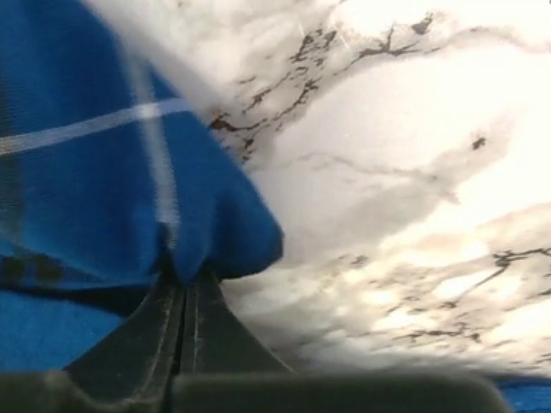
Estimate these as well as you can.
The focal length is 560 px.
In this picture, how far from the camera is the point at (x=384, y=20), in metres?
0.113 metres
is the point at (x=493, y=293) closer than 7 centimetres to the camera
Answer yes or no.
No
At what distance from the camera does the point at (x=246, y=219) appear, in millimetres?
132 millimetres
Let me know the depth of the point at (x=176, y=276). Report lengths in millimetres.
129 millimetres
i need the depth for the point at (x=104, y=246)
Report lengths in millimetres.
122 millimetres
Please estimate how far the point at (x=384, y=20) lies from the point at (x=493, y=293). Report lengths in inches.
3.2 inches
